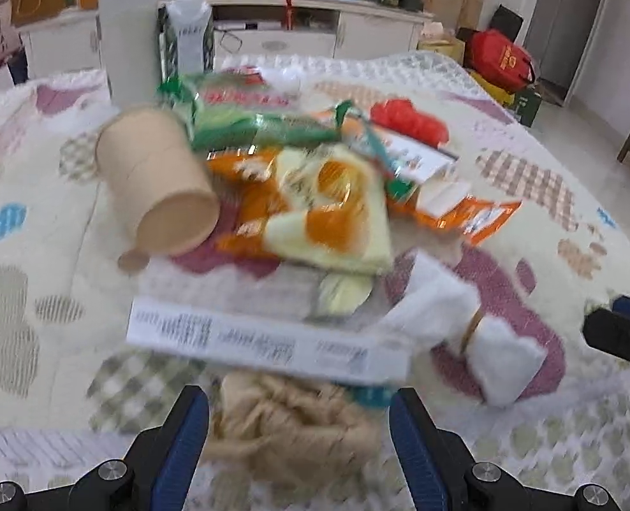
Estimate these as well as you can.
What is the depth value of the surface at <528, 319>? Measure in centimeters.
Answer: About 23.5 cm from the camera.
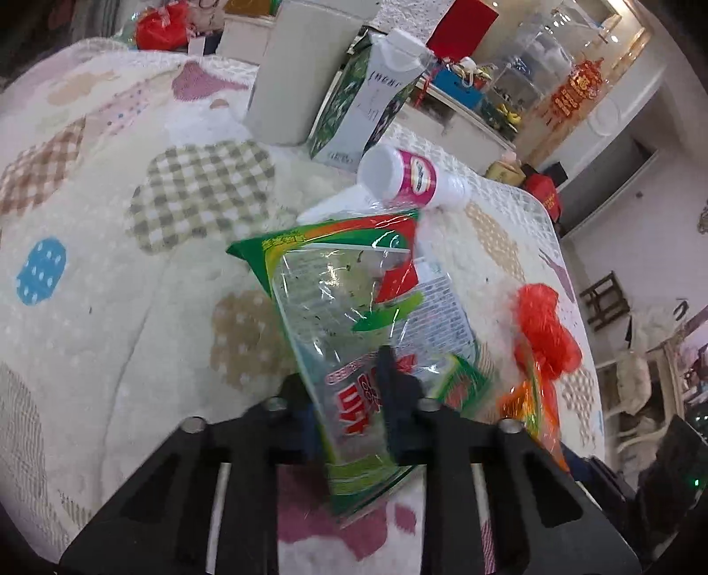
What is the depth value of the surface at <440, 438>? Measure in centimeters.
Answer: About 6.3 cm from the camera.
